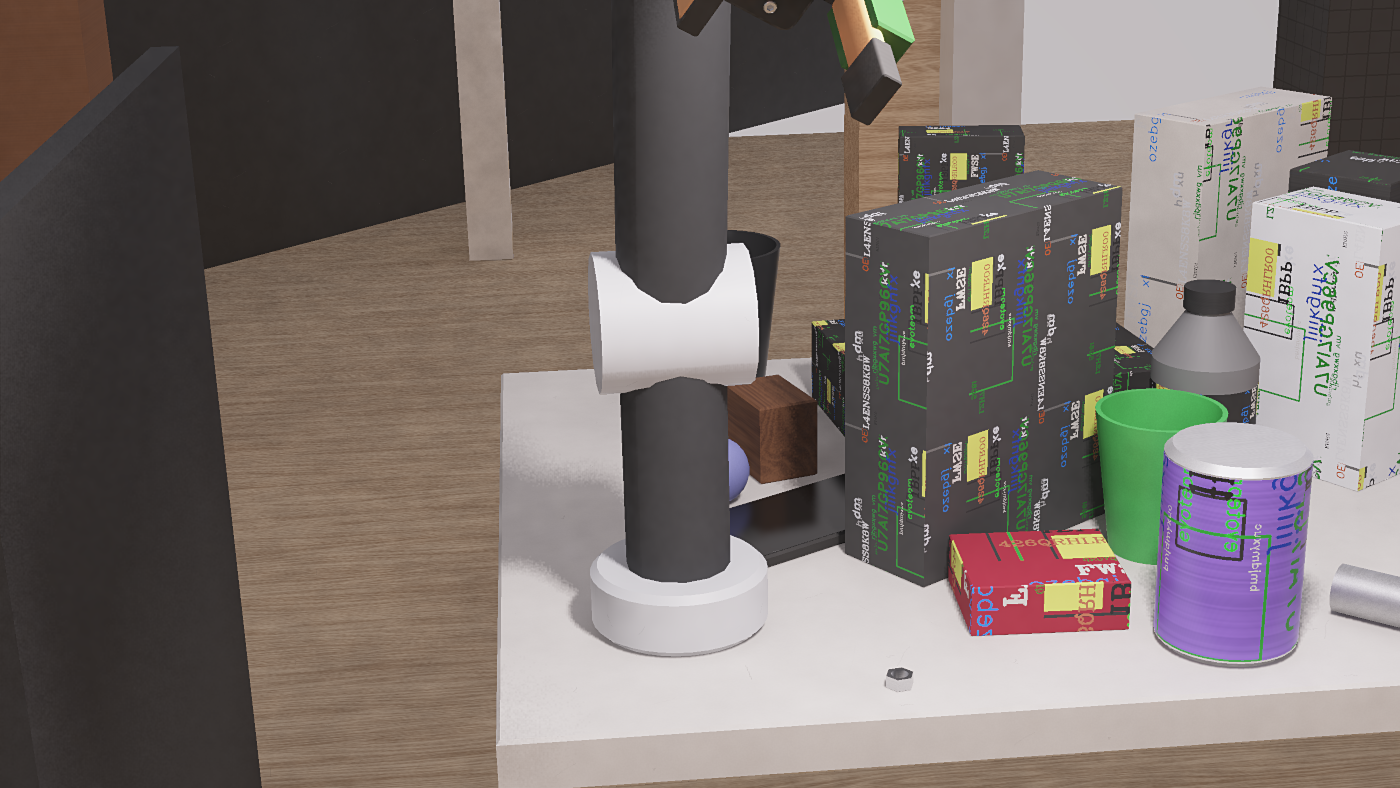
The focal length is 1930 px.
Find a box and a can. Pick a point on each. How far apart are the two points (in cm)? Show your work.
Box: at (1329, 328), depth: about 120.2 cm
Can: at (1232, 543), depth: about 97.0 cm
Offset in the image plane: about 17.0 cm
Depth offset = 120.2 - 97.0 = 23.2 cm
Distance = sqrt(offset in the image plane^2 + depth offset^2) = sqrt(17.0^2 + 23.2^2) = 28.8 cm
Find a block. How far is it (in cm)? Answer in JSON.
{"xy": [774, 428], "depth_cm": 123.8}
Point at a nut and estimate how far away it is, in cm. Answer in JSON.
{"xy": [899, 679], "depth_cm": 97.7}
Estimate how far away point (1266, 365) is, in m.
1.25
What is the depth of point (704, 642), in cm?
101.7
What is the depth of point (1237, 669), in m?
0.99
